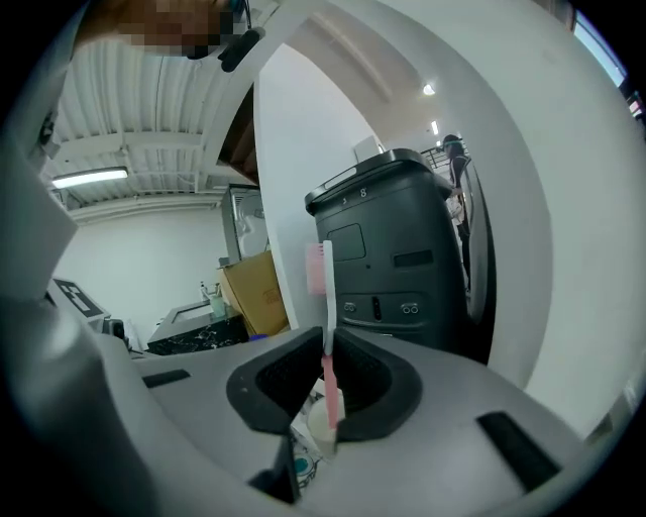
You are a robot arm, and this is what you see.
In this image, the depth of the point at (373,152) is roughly 1412 mm.
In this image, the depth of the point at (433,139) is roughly 3785 mm.
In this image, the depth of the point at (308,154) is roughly 981 mm.
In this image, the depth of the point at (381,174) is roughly 433 mm.
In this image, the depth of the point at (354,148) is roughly 1548 mm.
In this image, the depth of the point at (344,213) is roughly 548 mm.
